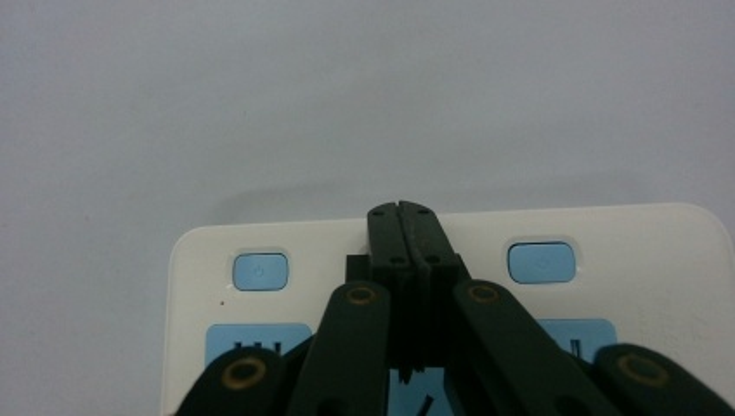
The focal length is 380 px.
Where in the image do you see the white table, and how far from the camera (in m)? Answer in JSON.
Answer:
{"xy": [347, 104], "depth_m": 0.156}

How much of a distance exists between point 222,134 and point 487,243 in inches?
4.63

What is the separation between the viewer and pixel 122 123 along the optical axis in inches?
6.62

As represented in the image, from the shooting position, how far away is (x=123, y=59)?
174 mm

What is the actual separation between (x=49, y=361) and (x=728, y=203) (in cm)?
26.5

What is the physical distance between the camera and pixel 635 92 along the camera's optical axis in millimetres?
141

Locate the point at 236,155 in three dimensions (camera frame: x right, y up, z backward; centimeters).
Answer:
(-5.5, 2.2, -15.8)

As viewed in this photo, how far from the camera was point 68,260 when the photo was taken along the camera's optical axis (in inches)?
6.28

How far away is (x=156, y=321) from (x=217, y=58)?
11.5 centimetres

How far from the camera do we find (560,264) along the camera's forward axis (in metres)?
0.106

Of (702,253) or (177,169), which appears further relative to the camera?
(177,169)

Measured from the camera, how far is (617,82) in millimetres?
143

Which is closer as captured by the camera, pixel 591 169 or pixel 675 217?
pixel 675 217

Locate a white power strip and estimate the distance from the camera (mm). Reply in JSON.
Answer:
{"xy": [659, 260], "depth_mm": 102}

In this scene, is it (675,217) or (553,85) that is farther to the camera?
(553,85)

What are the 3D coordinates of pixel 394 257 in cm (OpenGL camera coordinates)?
(0.6, -1.0, -8.1)

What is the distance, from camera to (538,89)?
0.146 meters

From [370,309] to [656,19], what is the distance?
0.537ft

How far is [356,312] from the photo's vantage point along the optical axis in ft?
0.219
